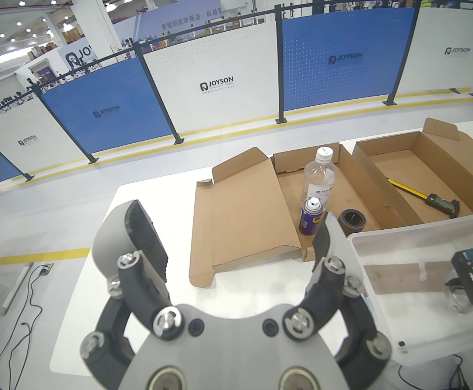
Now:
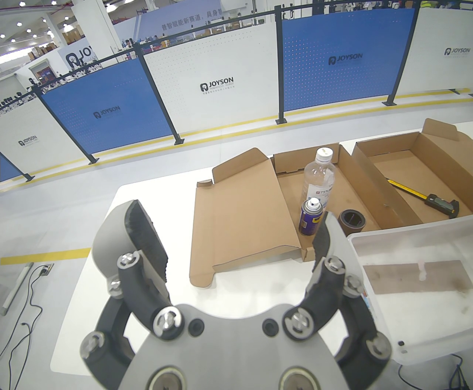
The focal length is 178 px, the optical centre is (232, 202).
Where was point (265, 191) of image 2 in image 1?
[265, 190]
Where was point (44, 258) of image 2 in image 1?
[44, 258]
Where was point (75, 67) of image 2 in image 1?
[75, 66]
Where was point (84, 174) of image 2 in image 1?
[84, 174]
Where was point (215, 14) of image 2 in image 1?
[215, 14]
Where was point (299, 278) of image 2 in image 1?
[299, 278]
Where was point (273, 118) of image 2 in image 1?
[273, 117]
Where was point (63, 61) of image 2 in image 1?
[63, 61]
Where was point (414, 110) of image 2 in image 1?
[414, 110]
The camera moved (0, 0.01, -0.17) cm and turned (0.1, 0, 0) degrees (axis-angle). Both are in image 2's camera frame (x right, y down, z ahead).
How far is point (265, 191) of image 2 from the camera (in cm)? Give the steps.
In image 1: (265, 190)
Lens distortion: small
Without the rotation = (265, 190) rotated by (-0.1, 0, 0) degrees = (265, 190)
Disparity in y = 190 − 191 = -1 px, too small to triangulate
Estimated depth ≈ 48.3 cm
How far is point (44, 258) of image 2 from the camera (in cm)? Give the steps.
In image 1: (44, 258)
Lens distortion: too large to triangulate
Estimated depth ≈ 159.4 cm
